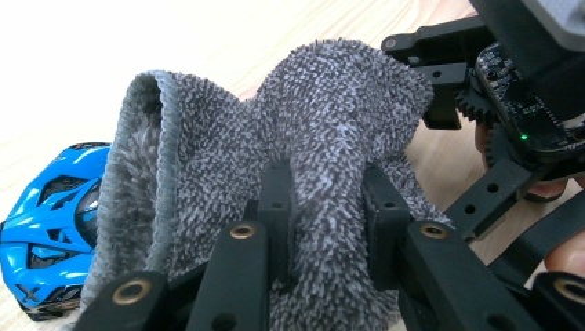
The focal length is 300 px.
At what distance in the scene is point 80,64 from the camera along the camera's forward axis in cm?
18.3

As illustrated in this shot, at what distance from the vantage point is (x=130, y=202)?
96 millimetres

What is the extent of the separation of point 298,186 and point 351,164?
0.014 metres

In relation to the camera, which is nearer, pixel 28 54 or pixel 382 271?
pixel 382 271

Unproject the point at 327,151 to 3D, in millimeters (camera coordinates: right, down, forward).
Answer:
(9, -4, 75)

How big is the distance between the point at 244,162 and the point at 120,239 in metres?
0.046

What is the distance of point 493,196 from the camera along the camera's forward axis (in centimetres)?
9.8

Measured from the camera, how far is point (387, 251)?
67 millimetres

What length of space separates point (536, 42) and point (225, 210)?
9.5 centimetres

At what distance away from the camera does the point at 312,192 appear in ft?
0.232

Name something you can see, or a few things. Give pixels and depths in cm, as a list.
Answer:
- grey fluffy cloth [331,104]: 8.2 cm
- blue toy car [47,207]: 12.1 cm

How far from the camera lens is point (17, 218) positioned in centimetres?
12.0

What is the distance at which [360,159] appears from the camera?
0.077 m

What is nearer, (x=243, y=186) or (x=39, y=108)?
(x=243, y=186)

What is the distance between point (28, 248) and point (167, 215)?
0.070m

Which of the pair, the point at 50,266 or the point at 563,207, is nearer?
the point at 563,207

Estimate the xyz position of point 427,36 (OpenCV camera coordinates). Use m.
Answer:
(0.059, -0.057, 0.131)

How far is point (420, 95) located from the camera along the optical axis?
10.1cm
